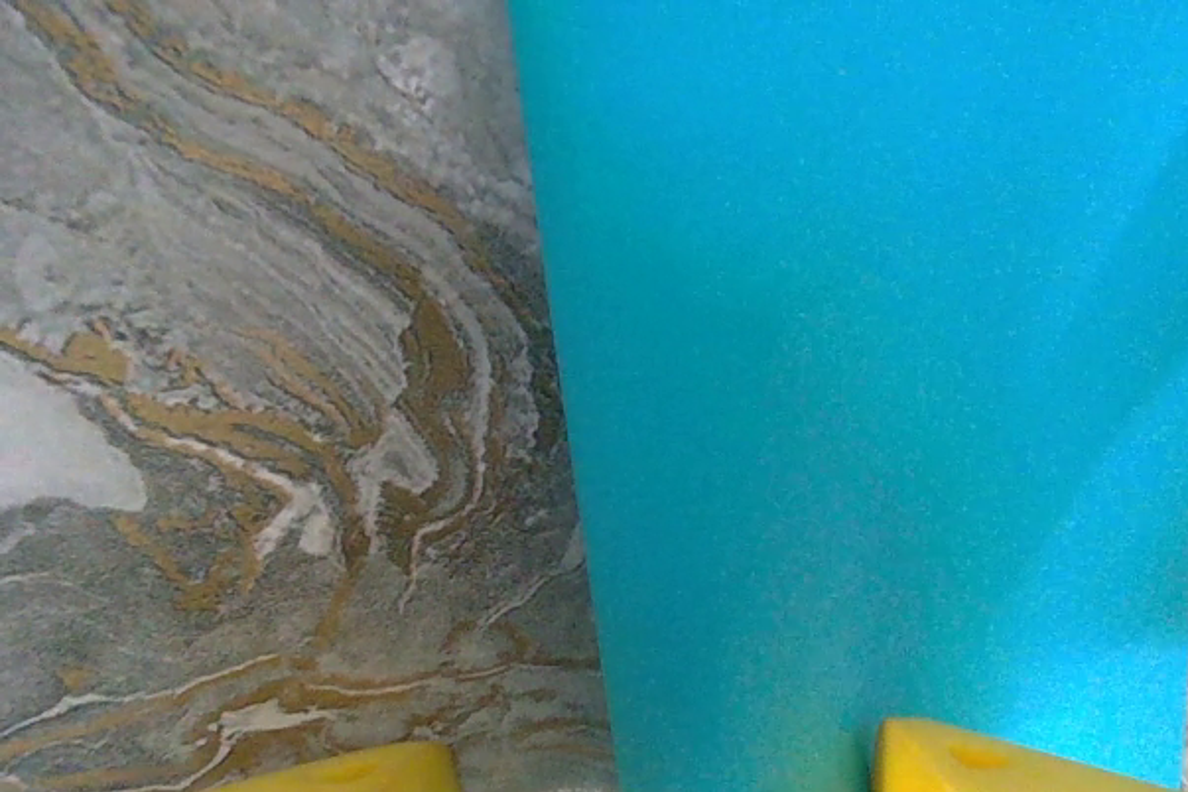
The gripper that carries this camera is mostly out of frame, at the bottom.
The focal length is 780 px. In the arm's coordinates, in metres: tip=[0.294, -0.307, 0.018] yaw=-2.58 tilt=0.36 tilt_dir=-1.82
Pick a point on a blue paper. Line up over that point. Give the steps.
Blue paper: at (881, 257)
Spot straight below the gripper: (643, 749)
Gap right in the picture ≈ 0.028 m
Gap up in the picture ≈ 0.059 m
Picture right, in the arm's axes = (cos(yaw), sin(yaw)) = (cos(-2.58), sin(-2.58)) = (-0.846, -0.533)
Picture up, in the arm's axes = (-sin(yaw), cos(yaw)) = (0.533, -0.846)
Move = gap right · picture right + gap up · picture up = 0.028 · (-0.846, -0.533) + 0.059 · (0.533, -0.846) = (0.008, -0.065) m
Goal = tip + move = (0.294, -0.307) + (0.008, -0.065) = (0.302, -0.372) m
Length of the move = √(0.008² + (-0.065)²) = 0.065 m
Lined up before moving (within 0.02 m)? 0.065 ≥ 0.02, so no
